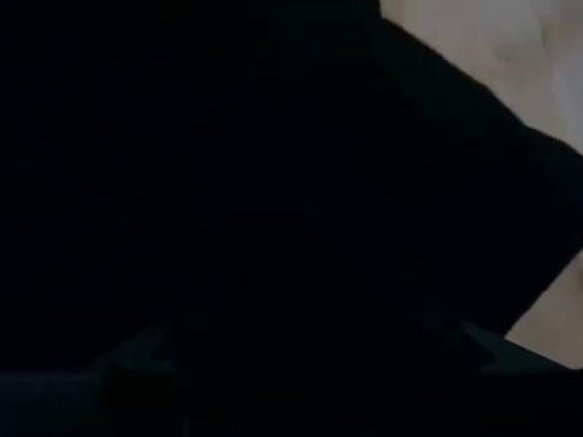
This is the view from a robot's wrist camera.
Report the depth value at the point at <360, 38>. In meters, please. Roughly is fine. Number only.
0.17

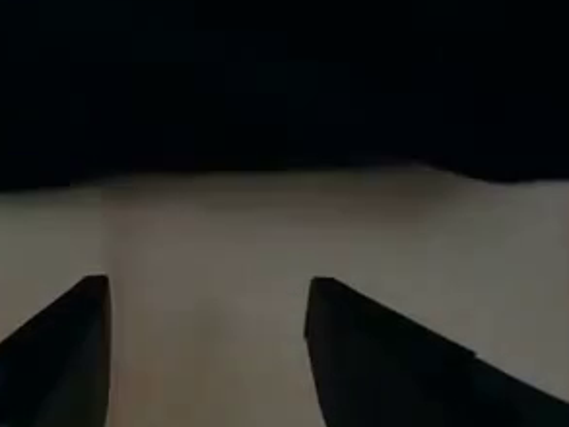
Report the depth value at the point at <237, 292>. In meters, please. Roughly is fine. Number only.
0.15

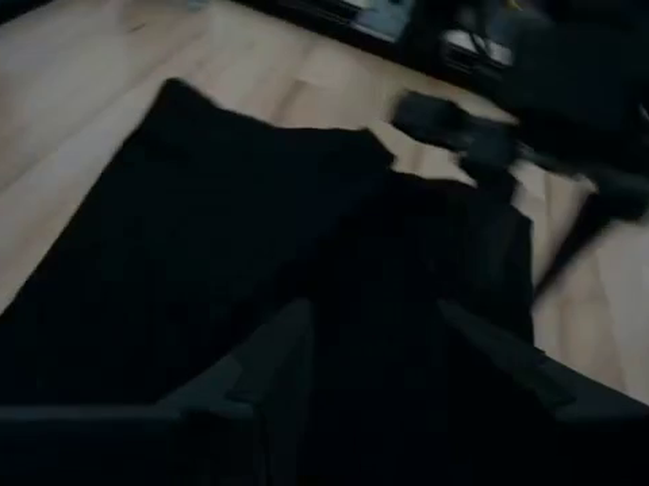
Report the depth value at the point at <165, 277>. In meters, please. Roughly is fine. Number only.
0.26

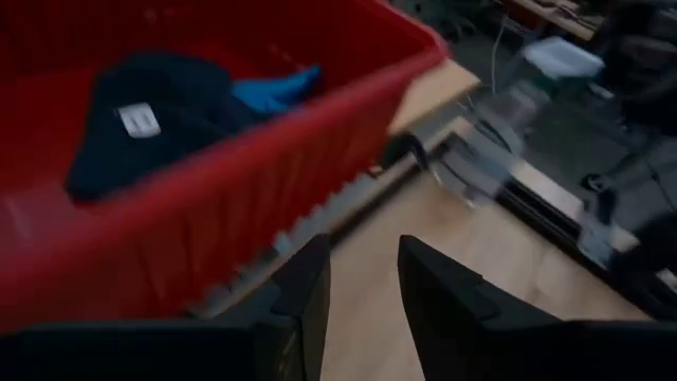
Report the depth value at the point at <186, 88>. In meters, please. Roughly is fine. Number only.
0.43

